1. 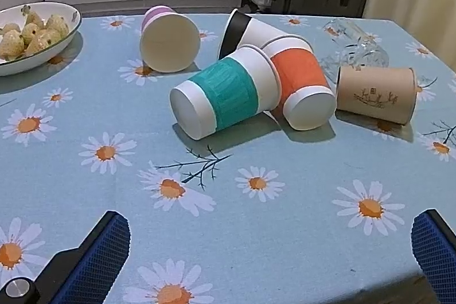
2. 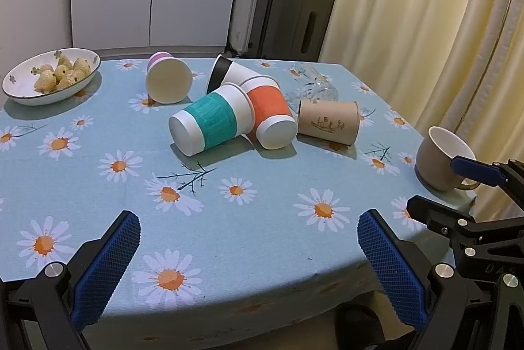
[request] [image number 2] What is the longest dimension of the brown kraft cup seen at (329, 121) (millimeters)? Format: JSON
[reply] {"estimate_mm": 91}
